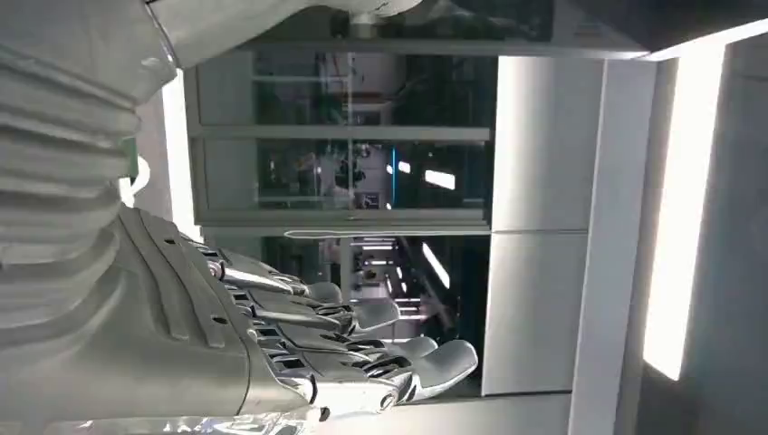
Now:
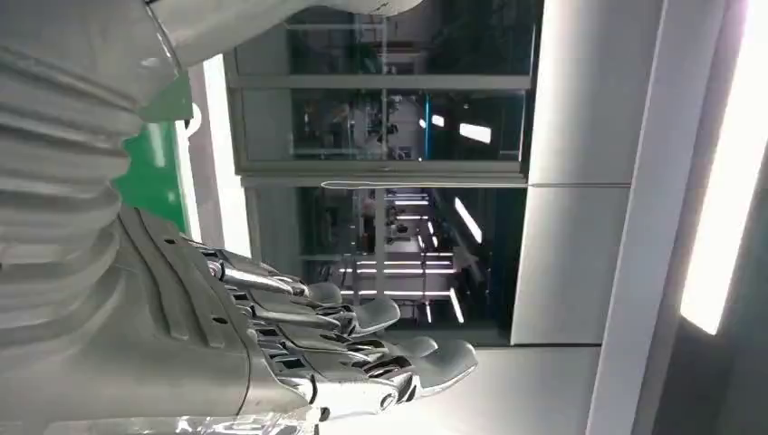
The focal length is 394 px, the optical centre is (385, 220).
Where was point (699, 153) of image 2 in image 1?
[648, 200]
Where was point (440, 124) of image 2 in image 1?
[406, 170]
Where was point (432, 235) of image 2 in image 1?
[401, 280]
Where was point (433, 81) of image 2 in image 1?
[397, 131]
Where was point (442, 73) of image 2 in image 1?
[406, 124]
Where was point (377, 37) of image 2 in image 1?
[343, 88]
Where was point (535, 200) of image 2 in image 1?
[499, 246]
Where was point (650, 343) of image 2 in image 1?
[619, 388]
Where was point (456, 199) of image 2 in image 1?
[424, 245]
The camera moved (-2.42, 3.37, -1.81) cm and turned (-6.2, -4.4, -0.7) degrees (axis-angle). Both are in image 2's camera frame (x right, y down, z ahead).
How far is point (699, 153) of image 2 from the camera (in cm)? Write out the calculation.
Match in image 1: (648, 200)
Lens distortion: small
With the camera's turn undone = (648, 200) rotated by (6.2, 4.4, 0.7) degrees = (698, 158)
Parallax in y = 158 - 153 = 5 px, too small to triangulate
Estimated depth ≈ 224.8 cm
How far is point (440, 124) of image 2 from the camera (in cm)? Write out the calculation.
Match in image 1: (406, 170)
Lens distortion: small
With the camera's turn undone = (406, 170) rotated by (6.2, 4.4, 0.7) degrees = (438, 126)
Parallax in x = 438 - 440 = -2 px, too small to triangulate
Estimated depth ≈ 272.6 cm
